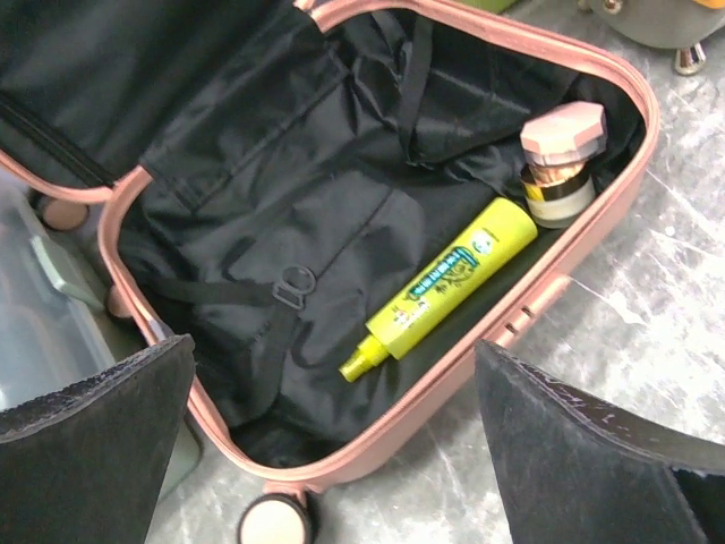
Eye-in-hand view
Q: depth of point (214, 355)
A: Around 459mm.
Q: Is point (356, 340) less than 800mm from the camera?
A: yes
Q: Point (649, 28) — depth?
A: Somewhere near 478mm.
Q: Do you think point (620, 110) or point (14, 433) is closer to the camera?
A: Point (14, 433) is in front.
